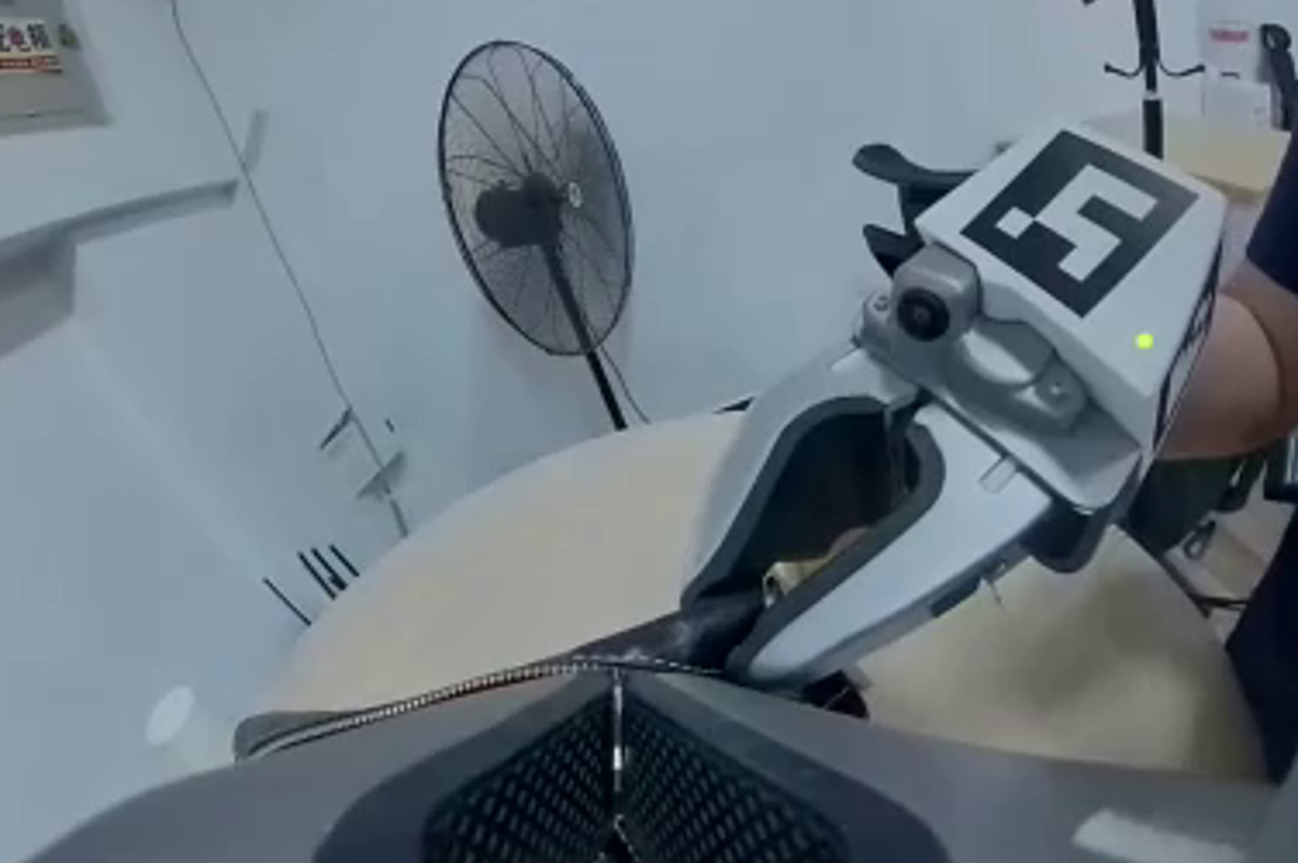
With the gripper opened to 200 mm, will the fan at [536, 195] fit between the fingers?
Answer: no
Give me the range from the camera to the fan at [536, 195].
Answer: 1171 mm
